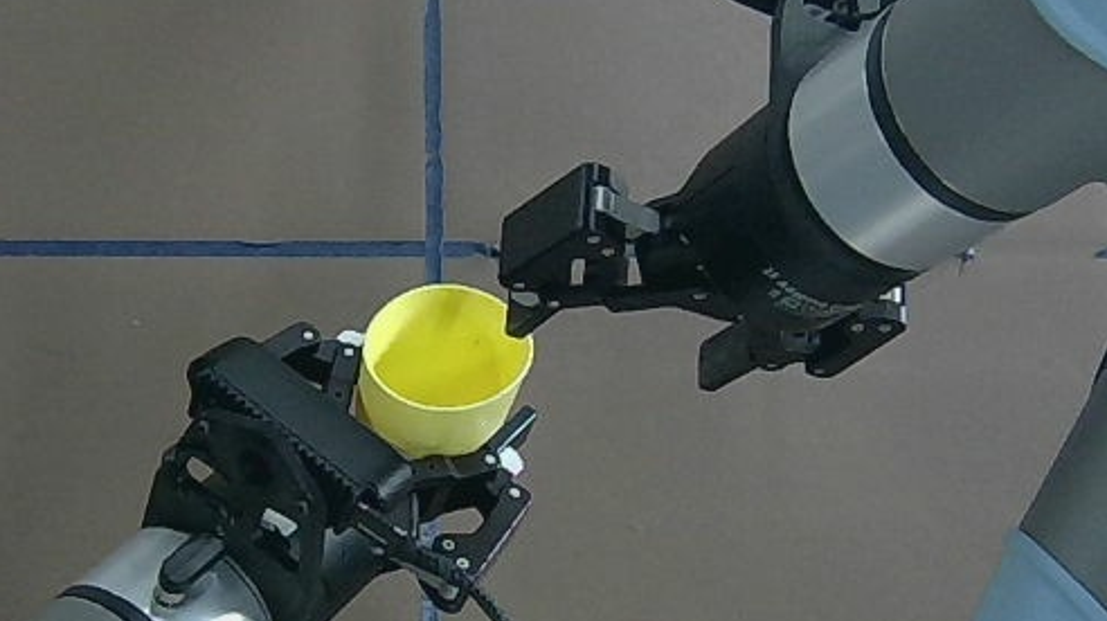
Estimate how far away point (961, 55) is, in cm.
42.2
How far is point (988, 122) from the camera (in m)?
0.425
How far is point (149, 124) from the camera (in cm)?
92.8
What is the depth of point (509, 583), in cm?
82.8
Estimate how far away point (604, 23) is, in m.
0.954
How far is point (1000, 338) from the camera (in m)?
0.883
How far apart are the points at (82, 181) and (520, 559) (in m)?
0.339
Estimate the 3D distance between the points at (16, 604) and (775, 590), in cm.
39.7
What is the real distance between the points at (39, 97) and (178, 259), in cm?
13.9
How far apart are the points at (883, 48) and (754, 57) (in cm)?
51.1
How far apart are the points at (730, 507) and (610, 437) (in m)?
0.075
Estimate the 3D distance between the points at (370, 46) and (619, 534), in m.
0.337
